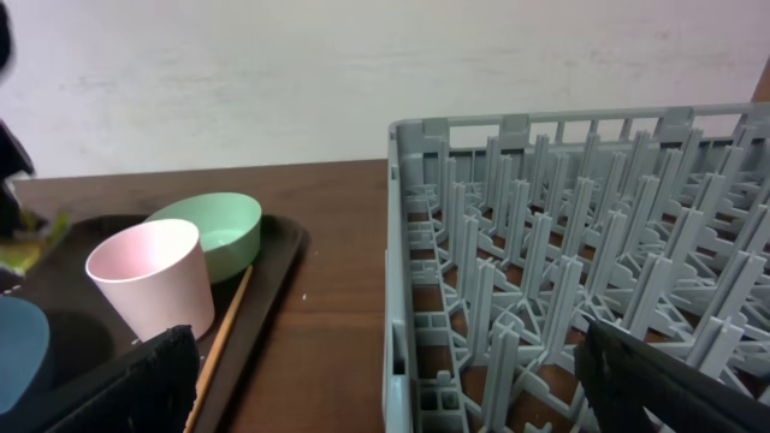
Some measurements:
Input: Do I correct left or right to get aligned with the pink cup @ (142, 280)? Tell me briefly.
Output: I'm going with left.
Input: Is the mint green bowl @ (223, 212) positioned to the left or right of the gripper in this frame? Tell me briefly.
Output: The answer is left.
Input: Give the lateral move that would center the gripper on the blue plate @ (25, 332). Tell me briefly.
Output: About 27.0 cm to the left, I think.
Input: How much distance separates the camera from the blue plate @ (25, 332)? Tell me briefly.
Output: Somewhere near 29.3 cm.
Input: Determine if the end effector, advanced 8 cm along its pointing direction, would still be short of the pink cup @ (142, 280).
Output: yes
Input: Please estimate how far the mint green bowl @ (223, 212) lies ahead of the gripper tips along its pointing axis. Tell me briefly.
Output: Something like 32.3 cm.
